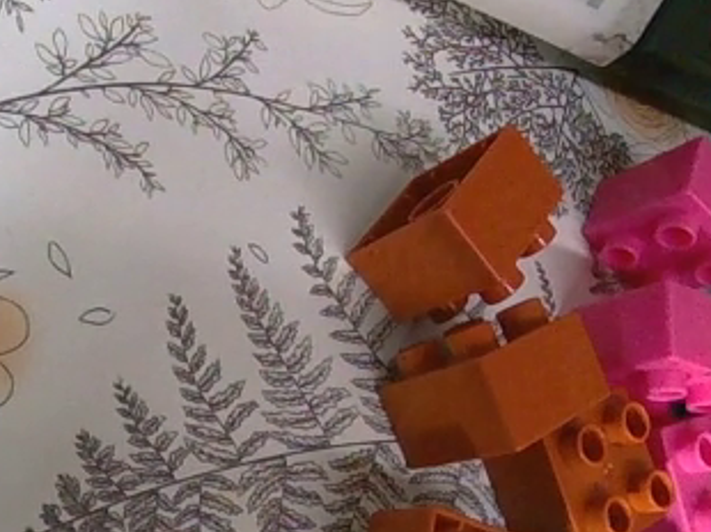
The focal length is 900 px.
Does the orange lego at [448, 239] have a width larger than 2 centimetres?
Yes.

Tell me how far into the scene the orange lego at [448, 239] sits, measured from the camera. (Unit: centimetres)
17.2

